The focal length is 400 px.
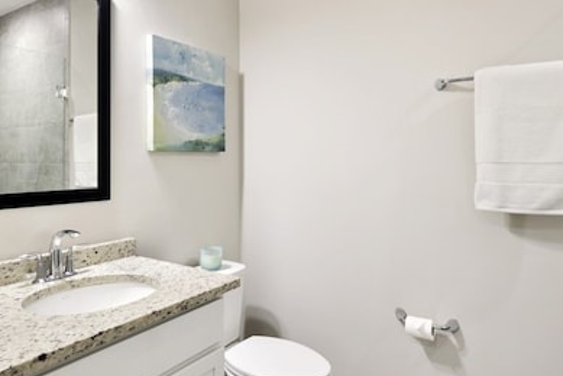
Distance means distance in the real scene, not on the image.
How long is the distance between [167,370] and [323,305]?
3.54ft

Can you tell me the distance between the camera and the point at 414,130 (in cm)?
175

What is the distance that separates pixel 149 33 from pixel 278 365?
144cm

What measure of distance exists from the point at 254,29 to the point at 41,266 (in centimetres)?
155

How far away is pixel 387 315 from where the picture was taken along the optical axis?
1847 mm

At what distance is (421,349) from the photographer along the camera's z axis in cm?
178

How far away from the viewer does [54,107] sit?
129 cm

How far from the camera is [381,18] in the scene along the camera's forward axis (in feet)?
5.86

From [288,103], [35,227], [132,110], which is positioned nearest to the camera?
[35,227]

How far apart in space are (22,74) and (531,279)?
1.90m

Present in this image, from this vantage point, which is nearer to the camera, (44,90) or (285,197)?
(44,90)

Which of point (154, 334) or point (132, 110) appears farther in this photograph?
point (132, 110)

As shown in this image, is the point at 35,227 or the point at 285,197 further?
the point at 285,197

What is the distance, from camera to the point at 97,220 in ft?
4.73

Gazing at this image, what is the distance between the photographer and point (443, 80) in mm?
1667

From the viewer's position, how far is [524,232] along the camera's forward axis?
1.58m

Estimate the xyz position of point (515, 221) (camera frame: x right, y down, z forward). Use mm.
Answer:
(856, 122, 1592)

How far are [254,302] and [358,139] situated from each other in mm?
1044

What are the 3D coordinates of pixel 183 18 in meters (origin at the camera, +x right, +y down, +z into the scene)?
(-0.46, -0.78, 1.79)

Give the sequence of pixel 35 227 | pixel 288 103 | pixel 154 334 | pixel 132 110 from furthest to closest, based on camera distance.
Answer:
pixel 288 103 > pixel 132 110 > pixel 35 227 > pixel 154 334

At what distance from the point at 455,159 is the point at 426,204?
0.70 feet

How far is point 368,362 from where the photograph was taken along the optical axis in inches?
75.0

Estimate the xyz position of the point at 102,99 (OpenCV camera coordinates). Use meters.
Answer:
(-0.67, -0.33, 1.43)
